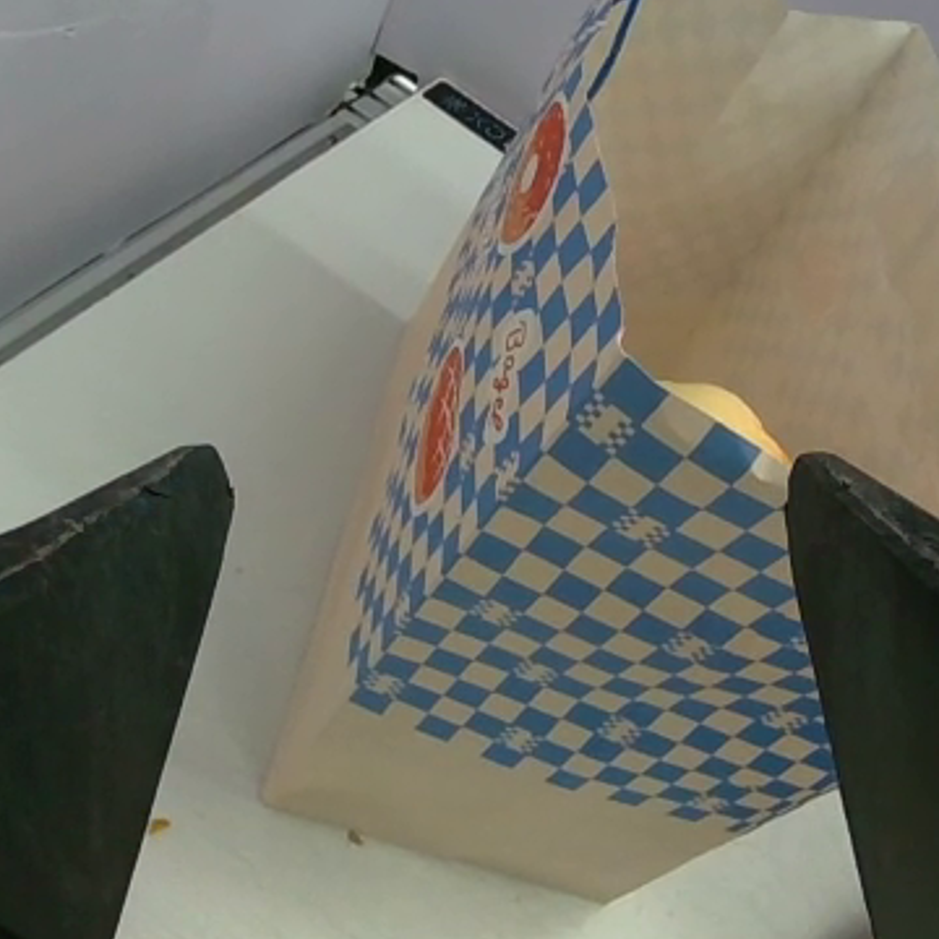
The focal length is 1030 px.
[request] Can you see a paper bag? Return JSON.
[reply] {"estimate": true}
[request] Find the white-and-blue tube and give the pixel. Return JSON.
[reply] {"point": null}
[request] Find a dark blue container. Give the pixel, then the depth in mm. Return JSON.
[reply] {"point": null, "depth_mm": null}
